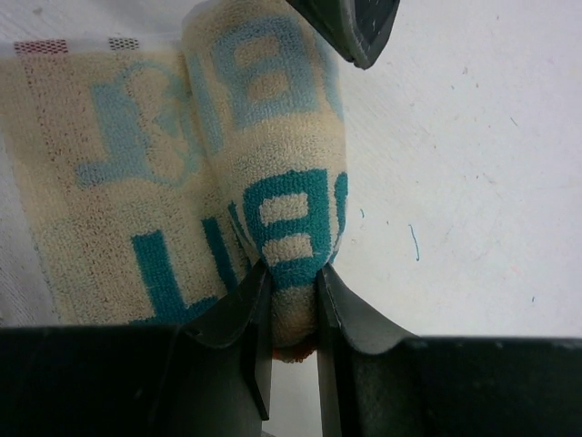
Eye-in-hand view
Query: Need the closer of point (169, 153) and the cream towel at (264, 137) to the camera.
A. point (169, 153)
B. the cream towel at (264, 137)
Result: B
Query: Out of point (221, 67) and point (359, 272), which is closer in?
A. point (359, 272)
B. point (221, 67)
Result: B
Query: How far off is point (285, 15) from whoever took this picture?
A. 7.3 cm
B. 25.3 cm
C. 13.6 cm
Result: C
